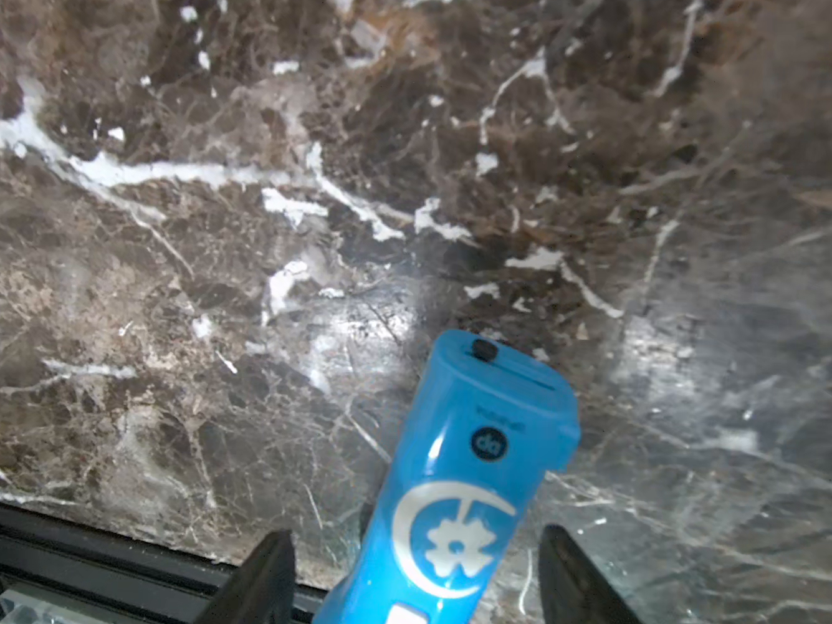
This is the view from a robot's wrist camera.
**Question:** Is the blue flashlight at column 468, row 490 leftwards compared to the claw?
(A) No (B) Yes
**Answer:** (A)

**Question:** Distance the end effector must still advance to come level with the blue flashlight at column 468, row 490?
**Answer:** 0.5 centimeters

